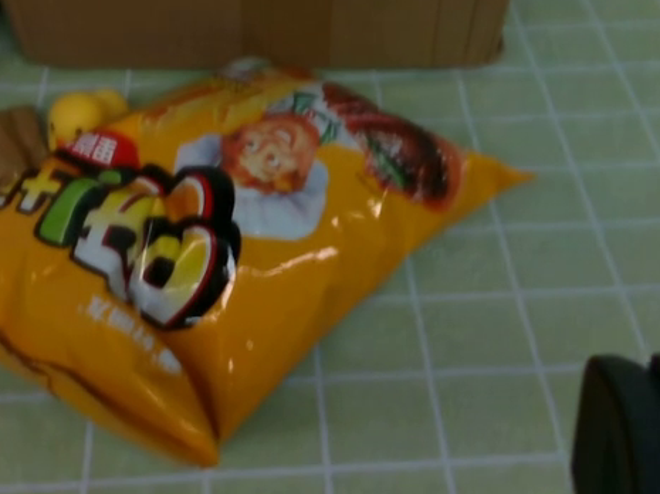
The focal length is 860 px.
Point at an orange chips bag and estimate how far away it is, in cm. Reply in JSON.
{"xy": [161, 271], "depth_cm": 33.1}
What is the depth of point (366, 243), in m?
0.359
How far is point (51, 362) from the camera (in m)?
0.318
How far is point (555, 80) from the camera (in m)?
0.516
